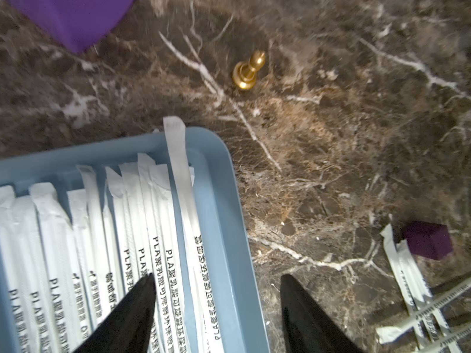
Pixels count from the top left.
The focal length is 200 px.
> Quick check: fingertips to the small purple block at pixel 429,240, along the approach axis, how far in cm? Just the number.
10.2
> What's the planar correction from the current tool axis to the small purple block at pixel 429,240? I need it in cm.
right: 24.2, down: 7.7
